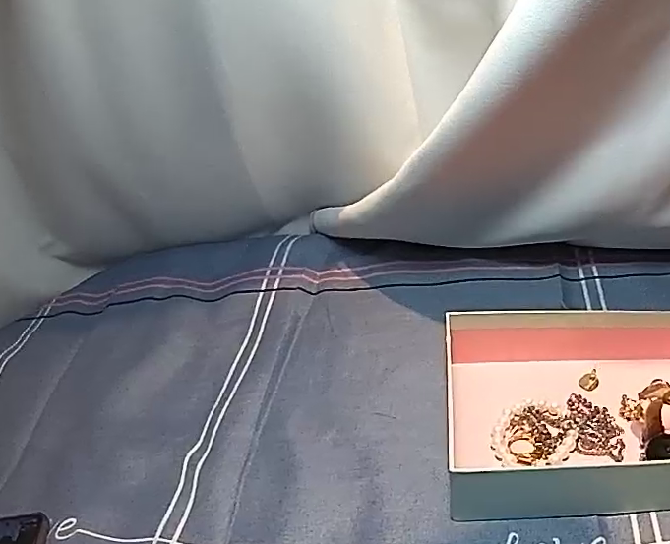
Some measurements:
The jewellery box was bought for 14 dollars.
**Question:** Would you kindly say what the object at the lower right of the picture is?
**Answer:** An open box holding jewellery

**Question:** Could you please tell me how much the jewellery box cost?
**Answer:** 14 dollars

**Question:** So which is further, the spot at 22,541 or the spot at 459,2?
**Answer:** the spot at 459,2

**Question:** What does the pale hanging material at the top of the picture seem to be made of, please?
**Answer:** It seems to be made of smooth fabric.

**Question:** Work out how far the spot near 589,376 is from the camera's viewpoint. In millimeters, please.
**Answer:** 421 mm

**Question:** From the camera's point of view, is the spot at 199,322 or the shallow box near 602,484 farther away?
**Answer:** the spot at 199,322

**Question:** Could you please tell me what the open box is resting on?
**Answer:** The open box is resting on a blue-grey cloth with striped lines.

